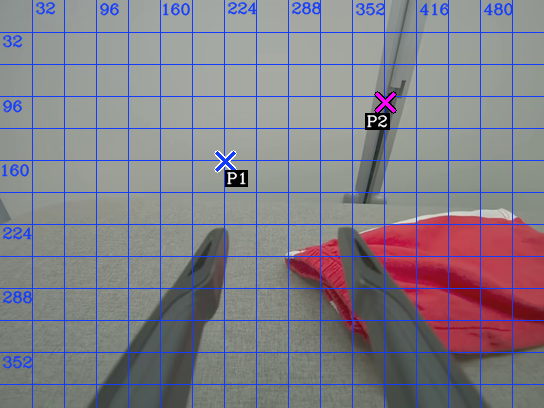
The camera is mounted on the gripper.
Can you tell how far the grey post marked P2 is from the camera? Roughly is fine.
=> roughly 613 mm
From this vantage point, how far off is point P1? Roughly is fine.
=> roughly 690 mm
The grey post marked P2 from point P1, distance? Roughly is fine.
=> roughly 395 mm
